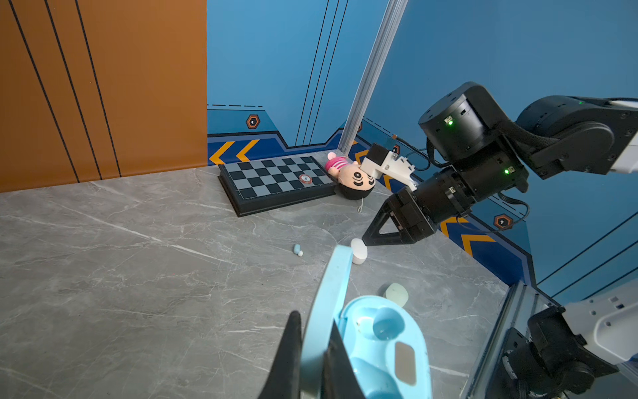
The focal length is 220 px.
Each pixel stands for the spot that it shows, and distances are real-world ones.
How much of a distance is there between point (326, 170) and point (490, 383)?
1.905 ft

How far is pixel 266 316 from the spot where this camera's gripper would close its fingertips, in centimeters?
32.6

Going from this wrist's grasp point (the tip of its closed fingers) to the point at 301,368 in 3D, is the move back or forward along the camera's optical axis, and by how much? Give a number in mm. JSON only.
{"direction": "back", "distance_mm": 29}

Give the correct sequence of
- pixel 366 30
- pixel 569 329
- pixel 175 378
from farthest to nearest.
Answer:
1. pixel 366 30
2. pixel 569 329
3. pixel 175 378

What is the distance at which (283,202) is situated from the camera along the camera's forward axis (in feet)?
1.934

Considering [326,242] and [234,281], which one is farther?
[326,242]

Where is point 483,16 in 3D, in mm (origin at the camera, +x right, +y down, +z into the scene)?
(463, -448, 598)

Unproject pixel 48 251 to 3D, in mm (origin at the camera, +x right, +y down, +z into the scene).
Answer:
(-425, 85, 360)

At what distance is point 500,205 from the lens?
645 millimetres

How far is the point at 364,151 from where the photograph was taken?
3.169 ft

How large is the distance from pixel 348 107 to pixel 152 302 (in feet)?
2.799

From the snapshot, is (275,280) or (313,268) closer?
(275,280)

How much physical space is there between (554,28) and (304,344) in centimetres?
81.8

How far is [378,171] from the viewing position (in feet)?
1.143

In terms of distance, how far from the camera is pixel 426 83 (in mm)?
730

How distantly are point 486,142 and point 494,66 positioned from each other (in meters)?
0.538

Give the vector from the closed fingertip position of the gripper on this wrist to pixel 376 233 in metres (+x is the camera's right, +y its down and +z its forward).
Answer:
(0.101, 0.004, 0.249)

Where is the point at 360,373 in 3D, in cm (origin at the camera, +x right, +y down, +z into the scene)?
(1.8, 6.1, 8.2)

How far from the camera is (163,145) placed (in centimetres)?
56.3

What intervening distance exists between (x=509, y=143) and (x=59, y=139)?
74.1cm

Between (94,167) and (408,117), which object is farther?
(408,117)

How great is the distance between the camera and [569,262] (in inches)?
22.18

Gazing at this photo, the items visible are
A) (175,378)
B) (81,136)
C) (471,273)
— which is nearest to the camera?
(175,378)

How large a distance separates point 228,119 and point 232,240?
33.9 centimetres

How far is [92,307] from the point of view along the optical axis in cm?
32.2

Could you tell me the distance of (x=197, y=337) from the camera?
0.330 metres

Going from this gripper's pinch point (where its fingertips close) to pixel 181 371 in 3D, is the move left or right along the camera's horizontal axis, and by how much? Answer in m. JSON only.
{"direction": "left", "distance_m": 0.171}
